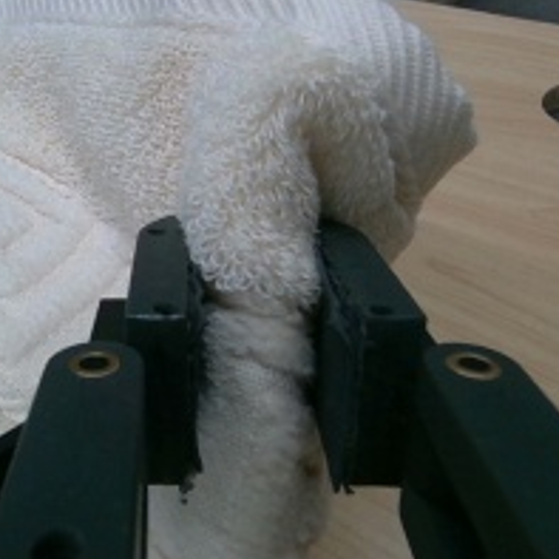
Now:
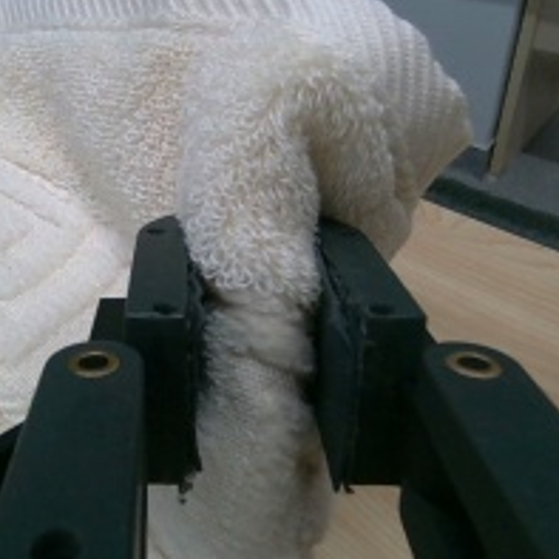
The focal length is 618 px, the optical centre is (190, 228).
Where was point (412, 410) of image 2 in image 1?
on the gripper
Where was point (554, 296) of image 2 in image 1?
hidden
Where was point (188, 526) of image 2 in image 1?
moved
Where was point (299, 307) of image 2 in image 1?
moved
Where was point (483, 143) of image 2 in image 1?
hidden
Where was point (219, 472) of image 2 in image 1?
moved
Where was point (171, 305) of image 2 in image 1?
on the gripper
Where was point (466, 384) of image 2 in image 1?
on the gripper
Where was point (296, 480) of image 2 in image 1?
on the gripper
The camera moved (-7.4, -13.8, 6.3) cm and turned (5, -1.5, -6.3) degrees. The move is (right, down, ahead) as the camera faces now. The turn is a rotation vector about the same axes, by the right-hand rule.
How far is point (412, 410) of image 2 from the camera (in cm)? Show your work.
Same point in image 1: it moves with the camera, so can't triangulate
Depth ≈ 7.2 cm
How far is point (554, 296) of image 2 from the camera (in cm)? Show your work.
Same point in image 1: hidden, so can't triangulate
Depth ≈ 39.7 cm
